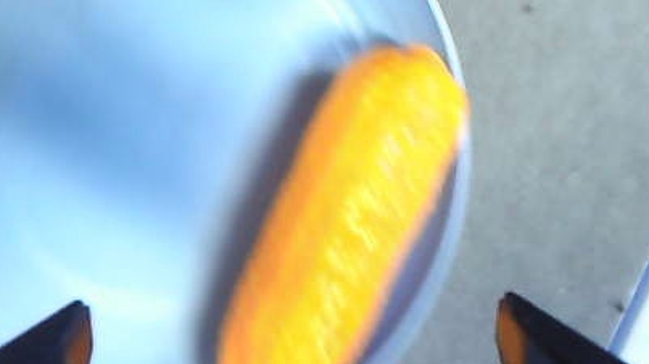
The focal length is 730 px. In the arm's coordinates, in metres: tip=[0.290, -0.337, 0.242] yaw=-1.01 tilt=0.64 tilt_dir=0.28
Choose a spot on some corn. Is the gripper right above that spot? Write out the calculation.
Corn: at (342, 239)
Spot straight below the gripper: (205, 325)
Offset right in the picture ≈ 0.039 m
Offset up in the picture ≈ 0.028 m
Picture right, in the arm's axes = (cos(yaw), sin(yaw)) = (cos(-1.01), sin(-1.01)) = (0.532, -0.847)
Picture up, in the arm's axes = (-sin(yaw), cos(yaw)) = (0.847, 0.532)
Move = offset right * picture right + offset up * picture up = 0.039 * (0.532, -0.847) + 0.028 * (0.847, 0.532) = (0.044, -0.018) m
Goal = tip + move = (0.290, -0.337) + (0.044, -0.018) = (0.334, -0.355) m
Distance to move = sqrt(0.044^2 + (-0.018)^2) = 0.048 m
Lined up (within 0.02 m)? 0.048 >= 0.02, so no
